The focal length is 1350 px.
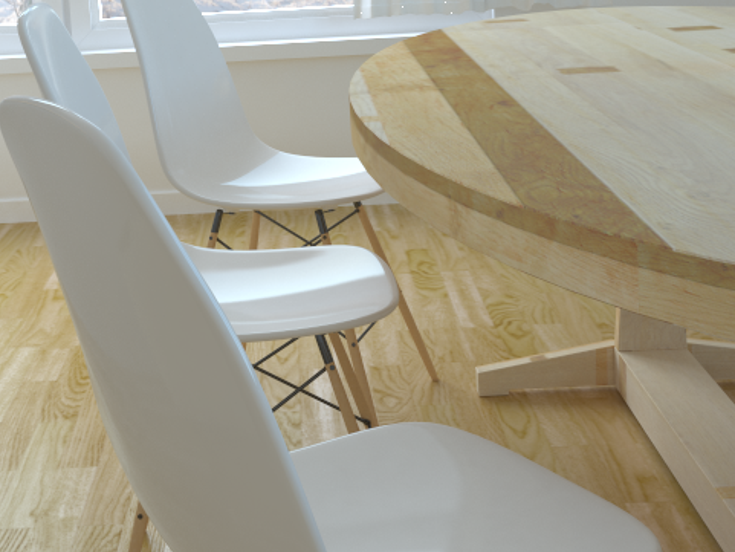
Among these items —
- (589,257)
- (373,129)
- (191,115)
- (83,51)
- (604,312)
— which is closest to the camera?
(589,257)

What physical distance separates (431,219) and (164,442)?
22.7 inches

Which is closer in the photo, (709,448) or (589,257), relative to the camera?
(589,257)

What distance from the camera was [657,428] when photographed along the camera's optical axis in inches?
98.6

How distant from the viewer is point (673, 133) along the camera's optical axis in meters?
1.65

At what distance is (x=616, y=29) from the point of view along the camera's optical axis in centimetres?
265

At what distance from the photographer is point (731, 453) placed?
7.56 ft

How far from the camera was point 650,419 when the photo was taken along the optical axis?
8.38ft

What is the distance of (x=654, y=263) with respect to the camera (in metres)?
1.20

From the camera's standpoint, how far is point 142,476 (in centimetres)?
113

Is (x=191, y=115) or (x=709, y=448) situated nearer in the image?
(x=709, y=448)

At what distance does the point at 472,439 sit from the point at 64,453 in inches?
53.5

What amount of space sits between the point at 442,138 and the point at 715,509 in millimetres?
852

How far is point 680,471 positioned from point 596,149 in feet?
3.15

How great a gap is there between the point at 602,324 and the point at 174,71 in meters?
1.19

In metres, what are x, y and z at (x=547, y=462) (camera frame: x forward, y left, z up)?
(2.52, -0.32, -0.33)

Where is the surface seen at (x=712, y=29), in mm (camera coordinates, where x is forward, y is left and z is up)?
(2578, -650, 465)

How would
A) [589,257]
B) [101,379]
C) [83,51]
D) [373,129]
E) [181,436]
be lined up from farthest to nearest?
[83,51] > [373,129] > [589,257] > [101,379] > [181,436]

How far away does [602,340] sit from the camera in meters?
3.12

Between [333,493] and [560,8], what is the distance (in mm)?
3141

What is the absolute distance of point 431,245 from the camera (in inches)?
154

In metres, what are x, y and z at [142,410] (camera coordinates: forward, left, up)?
(1.04, 0.17, -0.10)

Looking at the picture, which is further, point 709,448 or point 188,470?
point 709,448
